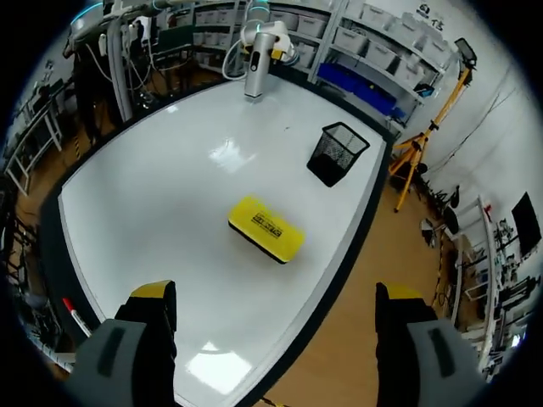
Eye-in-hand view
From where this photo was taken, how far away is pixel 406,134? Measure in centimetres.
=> 163.0 centimetres.
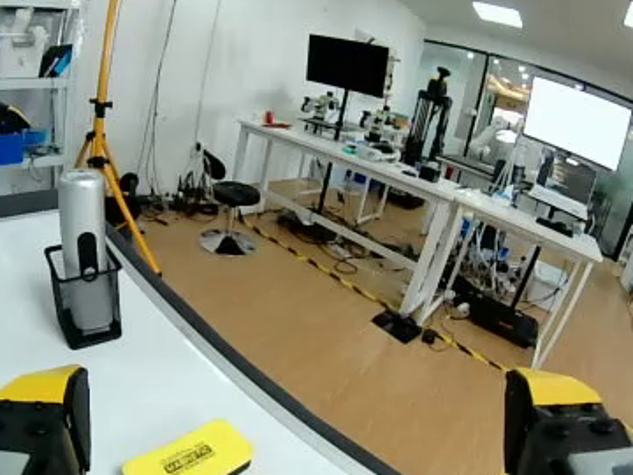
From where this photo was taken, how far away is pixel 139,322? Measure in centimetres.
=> 42.3 centimetres.
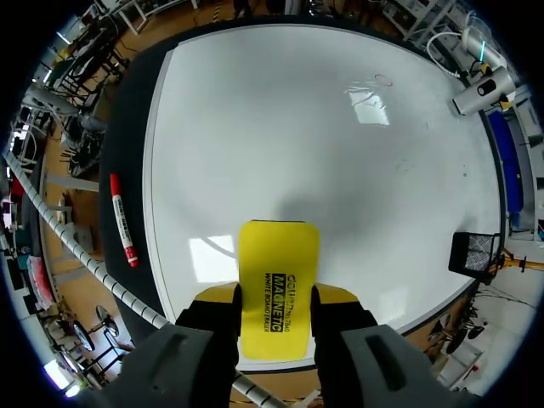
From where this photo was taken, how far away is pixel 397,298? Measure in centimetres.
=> 19.2 centimetres.
